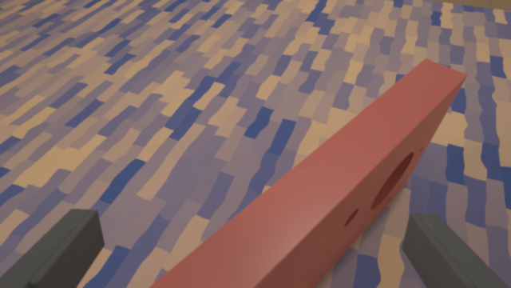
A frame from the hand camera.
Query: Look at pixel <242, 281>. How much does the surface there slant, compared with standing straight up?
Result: 90°.
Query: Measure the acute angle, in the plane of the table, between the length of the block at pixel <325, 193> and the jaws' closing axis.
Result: 44°.
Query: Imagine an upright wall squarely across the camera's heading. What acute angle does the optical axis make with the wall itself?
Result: 42°.
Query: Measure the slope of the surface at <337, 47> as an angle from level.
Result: 0°.
